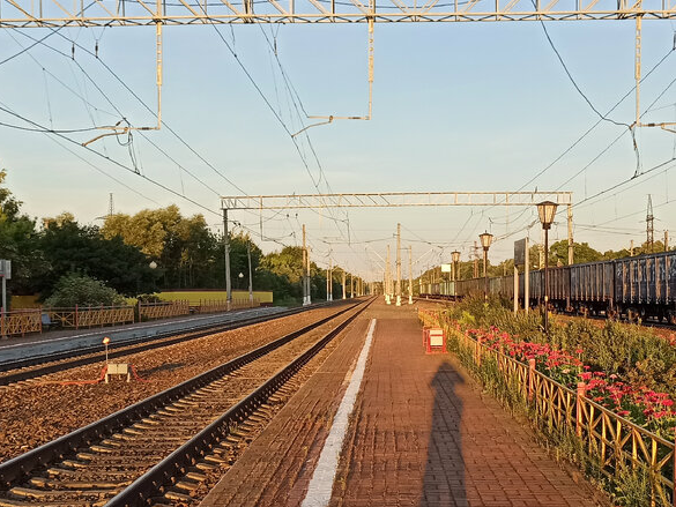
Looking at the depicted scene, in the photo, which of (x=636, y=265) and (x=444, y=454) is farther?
(x=636, y=265)

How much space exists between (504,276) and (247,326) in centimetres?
1847

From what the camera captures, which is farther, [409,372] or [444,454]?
[409,372]

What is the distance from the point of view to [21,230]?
7240cm

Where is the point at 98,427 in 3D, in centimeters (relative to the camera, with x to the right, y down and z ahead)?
(-303, 224, 1185)

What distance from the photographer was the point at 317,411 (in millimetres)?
13869

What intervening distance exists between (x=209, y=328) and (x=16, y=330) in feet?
30.0

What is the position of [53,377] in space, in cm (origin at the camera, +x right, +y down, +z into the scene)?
(-622, 276, 2063)

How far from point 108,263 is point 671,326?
4601 centimetres

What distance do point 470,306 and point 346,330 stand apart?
1183 centimetres

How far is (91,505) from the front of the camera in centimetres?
796

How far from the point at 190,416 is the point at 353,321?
40544mm

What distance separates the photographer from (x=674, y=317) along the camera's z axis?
3224 cm

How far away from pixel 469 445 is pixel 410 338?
893 inches

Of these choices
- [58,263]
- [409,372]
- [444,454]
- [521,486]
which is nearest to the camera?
[521,486]

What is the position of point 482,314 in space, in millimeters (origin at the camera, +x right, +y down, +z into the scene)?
(4190, 1785, 25860)

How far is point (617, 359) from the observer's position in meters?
12.2

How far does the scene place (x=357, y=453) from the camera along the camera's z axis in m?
10.0

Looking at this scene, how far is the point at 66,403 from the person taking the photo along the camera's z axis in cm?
1558

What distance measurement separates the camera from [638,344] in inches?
505

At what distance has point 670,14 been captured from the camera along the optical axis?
18.8 meters

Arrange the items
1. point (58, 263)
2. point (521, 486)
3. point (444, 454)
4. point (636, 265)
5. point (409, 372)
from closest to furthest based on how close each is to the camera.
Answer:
point (521, 486), point (444, 454), point (409, 372), point (636, 265), point (58, 263)
